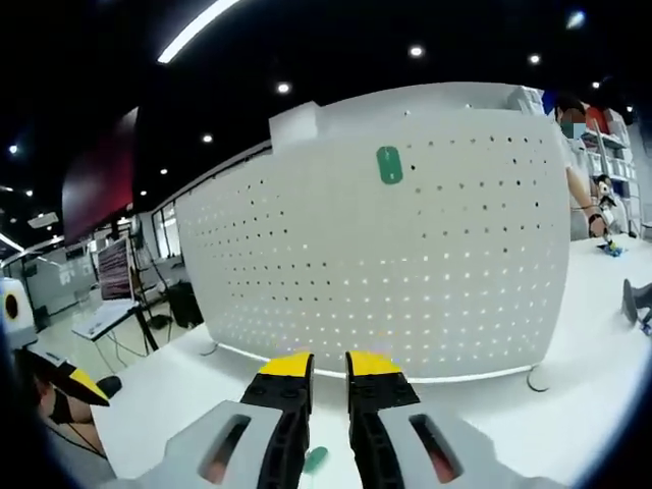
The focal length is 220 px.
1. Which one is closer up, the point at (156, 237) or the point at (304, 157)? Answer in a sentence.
Of the point at (156, 237) and the point at (304, 157), the shallower in depth is the point at (304, 157).
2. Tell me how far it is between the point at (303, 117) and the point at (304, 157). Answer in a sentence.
The distance from the point at (303, 117) to the point at (304, 157) is 2743 mm.
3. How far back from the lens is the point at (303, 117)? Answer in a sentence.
The distance between the lens and the point at (303, 117) is 2427 mm.
